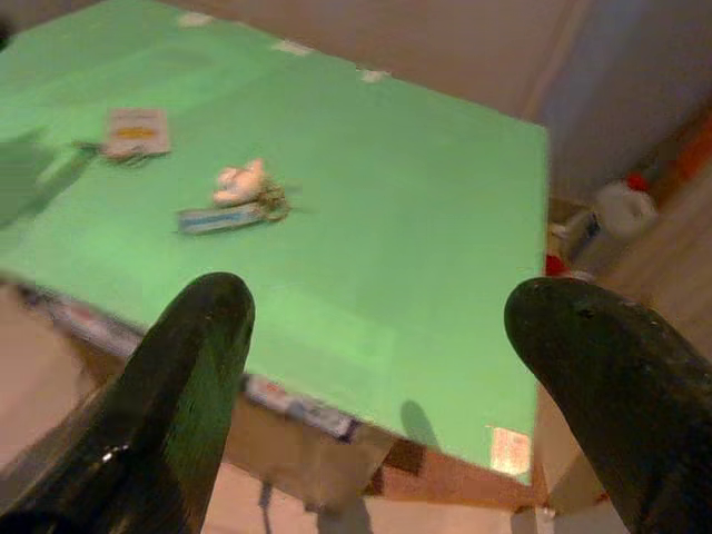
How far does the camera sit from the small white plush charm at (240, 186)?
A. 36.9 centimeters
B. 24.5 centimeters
A
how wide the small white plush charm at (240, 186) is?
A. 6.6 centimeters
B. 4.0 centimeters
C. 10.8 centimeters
B
